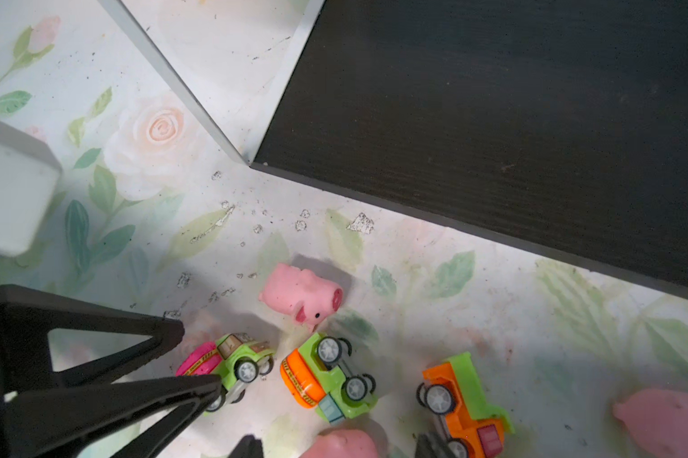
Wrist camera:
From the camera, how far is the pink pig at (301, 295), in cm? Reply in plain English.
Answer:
The distance from the camera to the pink pig at (301, 295) comes out to 17.4 cm.
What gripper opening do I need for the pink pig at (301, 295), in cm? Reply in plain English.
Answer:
The estimated width of the pink pig at (301, 295) is 2.6 cm.
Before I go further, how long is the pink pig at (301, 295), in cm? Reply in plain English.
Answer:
The length of the pink pig at (301, 295) is about 4.3 cm.
